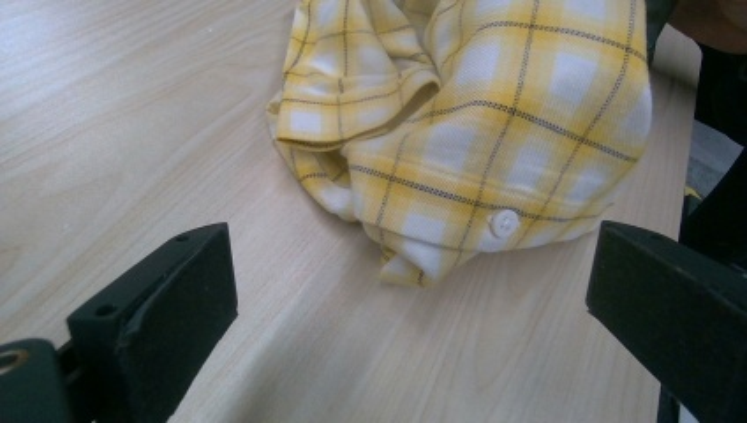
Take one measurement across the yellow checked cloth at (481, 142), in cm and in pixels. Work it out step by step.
True span ≈ 13.4 cm
Opposite edges: (277, 142), (643, 142)
Span in the image = 643 - 277 = 366 px
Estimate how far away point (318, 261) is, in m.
0.157
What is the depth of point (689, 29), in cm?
25.9
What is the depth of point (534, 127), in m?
0.117
